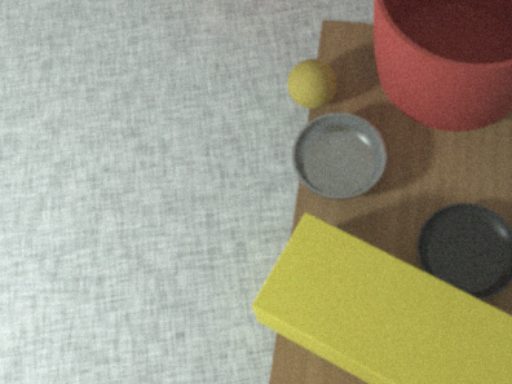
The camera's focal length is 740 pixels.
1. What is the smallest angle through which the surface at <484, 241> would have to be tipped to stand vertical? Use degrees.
90°
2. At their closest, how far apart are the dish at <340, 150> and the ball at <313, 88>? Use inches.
0.4 inches
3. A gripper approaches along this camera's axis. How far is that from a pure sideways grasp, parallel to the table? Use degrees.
67°
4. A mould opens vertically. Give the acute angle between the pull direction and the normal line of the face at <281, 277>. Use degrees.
0°
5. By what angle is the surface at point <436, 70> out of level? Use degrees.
89°
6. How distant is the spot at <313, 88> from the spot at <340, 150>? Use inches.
2.1 inches
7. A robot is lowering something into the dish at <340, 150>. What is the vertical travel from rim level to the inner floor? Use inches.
0.6 inches
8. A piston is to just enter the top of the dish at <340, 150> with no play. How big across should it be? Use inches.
2.7 inches
